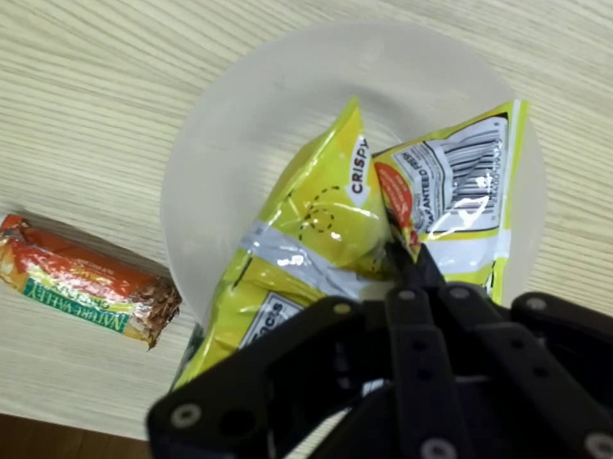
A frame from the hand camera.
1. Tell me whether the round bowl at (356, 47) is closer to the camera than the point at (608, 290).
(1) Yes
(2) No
1
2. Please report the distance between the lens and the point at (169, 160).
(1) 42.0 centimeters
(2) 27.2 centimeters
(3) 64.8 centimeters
2
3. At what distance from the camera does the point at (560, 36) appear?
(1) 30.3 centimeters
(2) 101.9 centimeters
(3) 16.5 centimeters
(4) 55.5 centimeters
1
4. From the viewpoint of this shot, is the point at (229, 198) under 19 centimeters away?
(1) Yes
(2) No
2
